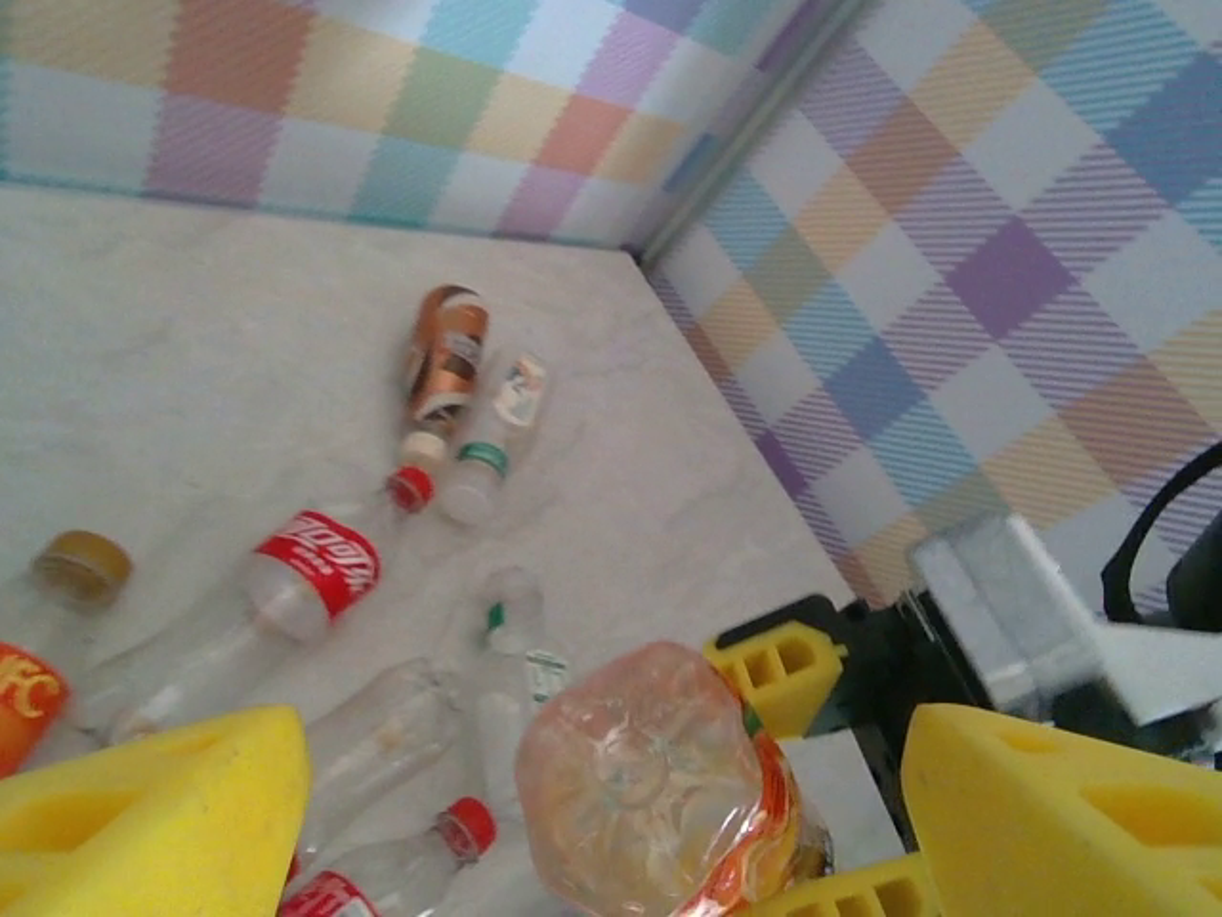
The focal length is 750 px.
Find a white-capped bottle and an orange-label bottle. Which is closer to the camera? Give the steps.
White-capped bottle: pixel (503, 425), depth ≈ 56.7 cm
Orange-label bottle: pixel (31, 686), depth ≈ 31.4 cm
Compare the depths: 31.4 < 56.7
Closer: orange-label bottle
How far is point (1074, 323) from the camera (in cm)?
69.7
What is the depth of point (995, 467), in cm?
75.9
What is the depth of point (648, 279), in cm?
101.3
